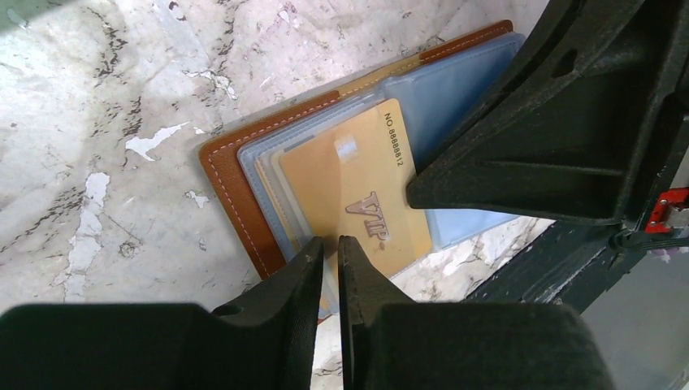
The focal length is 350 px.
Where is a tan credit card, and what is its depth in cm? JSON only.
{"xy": [348, 170], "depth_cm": 14.6}
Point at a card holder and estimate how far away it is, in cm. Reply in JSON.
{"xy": [218, 150], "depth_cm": 12.7}
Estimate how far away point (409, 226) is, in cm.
17.0
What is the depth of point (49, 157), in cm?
10.7
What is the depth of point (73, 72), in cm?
10.4
